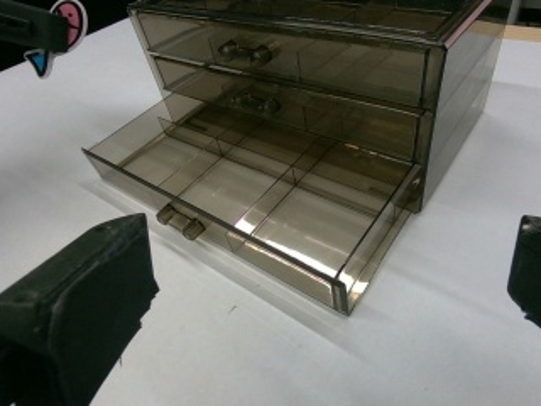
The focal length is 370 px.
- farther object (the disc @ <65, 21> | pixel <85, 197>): pixel <85, 197>
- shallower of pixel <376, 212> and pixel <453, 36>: pixel <453, 36>
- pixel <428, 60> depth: 157 mm
